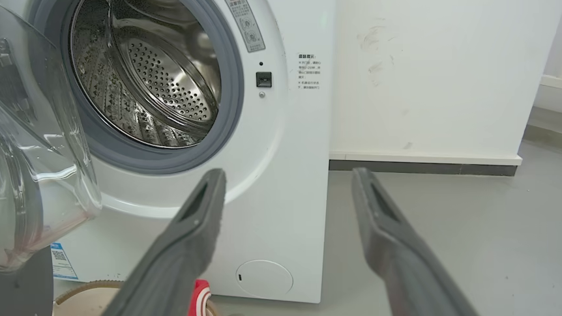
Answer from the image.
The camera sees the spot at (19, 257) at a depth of 250 millimetres.
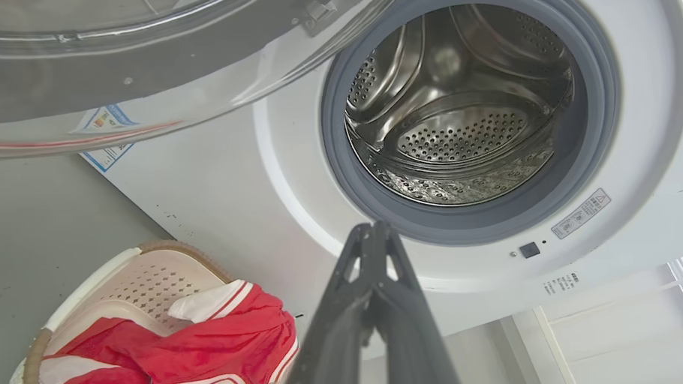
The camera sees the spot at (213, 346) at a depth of 470 millimetres.
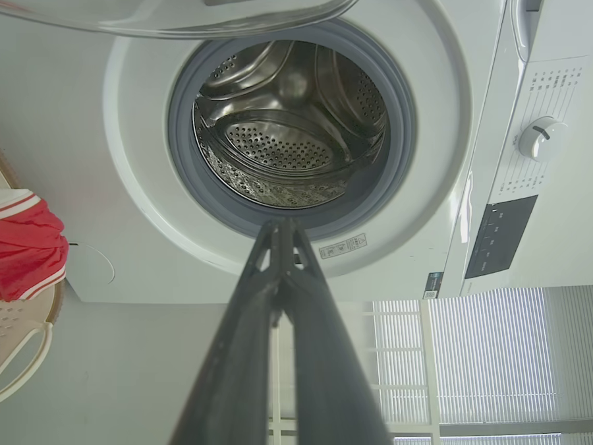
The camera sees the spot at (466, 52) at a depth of 362 millimetres.
